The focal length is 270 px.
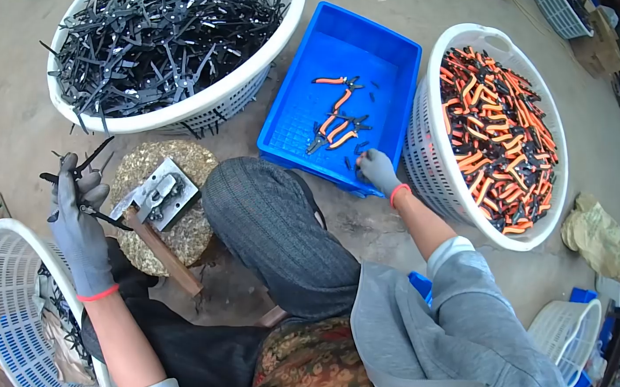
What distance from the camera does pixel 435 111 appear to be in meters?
0.515

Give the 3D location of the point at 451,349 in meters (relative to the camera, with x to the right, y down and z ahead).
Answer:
(0.128, 0.132, 0.184)

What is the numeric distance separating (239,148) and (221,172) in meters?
0.459

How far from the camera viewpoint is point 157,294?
2.221 ft

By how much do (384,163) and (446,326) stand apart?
383 millimetres

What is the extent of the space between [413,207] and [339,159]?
366 mm

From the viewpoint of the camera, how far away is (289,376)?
0.256 metres

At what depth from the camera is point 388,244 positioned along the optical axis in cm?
81.2

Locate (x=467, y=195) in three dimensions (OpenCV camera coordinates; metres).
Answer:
(0.338, 0.001, 0.511)

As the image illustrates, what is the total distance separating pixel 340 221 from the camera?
2.585 feet

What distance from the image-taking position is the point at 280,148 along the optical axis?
763mm

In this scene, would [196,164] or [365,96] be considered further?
[365,96]

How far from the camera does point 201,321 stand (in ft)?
2.387

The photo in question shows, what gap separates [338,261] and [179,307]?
0.588m

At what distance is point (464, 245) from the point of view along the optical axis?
1.185ft

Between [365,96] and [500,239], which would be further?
[365,96]

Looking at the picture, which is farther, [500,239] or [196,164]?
[500,239]

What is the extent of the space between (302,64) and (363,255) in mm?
622

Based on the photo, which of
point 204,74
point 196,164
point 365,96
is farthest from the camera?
point 365,96

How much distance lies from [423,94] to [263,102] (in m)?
0.464

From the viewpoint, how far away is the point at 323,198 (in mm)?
785

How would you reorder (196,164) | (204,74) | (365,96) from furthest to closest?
(365,96)
(204,74)
(196,164)

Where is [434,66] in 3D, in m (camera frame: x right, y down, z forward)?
(0.288, -0.288, 0.520)
